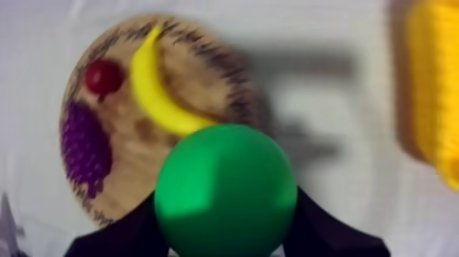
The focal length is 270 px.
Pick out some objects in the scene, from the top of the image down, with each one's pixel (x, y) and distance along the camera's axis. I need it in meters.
round wooden board: [202, 74], 0.286 m
red toy cherry: [104, 77], 0.283 m
yellow toy banana: [149, 91], 0.272 m
purple toy grapes: [87, 152], 0.289 m

